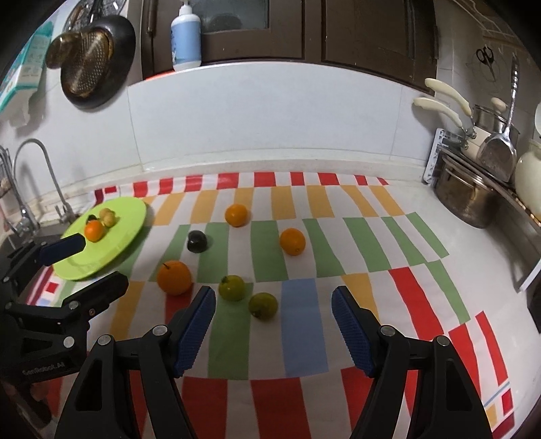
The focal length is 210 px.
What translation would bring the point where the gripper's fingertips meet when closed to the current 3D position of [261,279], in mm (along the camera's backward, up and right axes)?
(-104, -17, -15)

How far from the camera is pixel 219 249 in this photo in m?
0.268

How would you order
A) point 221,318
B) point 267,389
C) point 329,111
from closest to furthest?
point 267,389 < point 221,318 < point 329,111

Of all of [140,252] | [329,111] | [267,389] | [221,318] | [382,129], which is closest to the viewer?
[267,389]

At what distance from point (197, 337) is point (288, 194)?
325 millimetres

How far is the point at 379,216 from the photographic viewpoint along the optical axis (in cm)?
32.9

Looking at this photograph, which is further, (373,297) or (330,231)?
(330,231)

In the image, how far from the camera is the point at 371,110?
0.357m

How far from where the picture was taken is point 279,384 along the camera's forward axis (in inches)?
5.60

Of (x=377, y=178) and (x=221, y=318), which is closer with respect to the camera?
(x=221, y=318)

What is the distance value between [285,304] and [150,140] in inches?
16.13

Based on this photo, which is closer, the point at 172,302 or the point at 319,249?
the point at 172,302

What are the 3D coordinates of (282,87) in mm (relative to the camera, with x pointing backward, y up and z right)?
(-322, 273, 17)

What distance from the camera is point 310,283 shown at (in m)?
0.228

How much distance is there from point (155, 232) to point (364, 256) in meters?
0.312

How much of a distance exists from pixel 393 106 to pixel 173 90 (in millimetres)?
462

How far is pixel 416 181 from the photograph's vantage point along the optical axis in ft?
1.501

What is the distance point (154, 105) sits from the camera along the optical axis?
30.7cm

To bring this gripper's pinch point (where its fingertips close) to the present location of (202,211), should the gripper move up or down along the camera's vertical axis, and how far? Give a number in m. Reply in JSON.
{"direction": "up", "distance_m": 0.072}

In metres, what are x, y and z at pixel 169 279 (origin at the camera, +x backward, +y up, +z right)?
(-0.195, -0.049, -0.109)

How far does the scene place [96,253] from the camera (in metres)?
0.246

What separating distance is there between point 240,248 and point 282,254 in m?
0.057

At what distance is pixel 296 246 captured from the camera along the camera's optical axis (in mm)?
248

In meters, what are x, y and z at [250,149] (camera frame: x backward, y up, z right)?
(-0.402, 0.170, -0.048)

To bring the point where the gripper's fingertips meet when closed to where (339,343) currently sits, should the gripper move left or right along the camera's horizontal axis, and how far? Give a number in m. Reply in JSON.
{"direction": "right", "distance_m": 0.061}

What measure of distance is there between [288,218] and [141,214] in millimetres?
248

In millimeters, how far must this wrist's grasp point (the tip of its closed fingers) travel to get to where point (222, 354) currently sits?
95
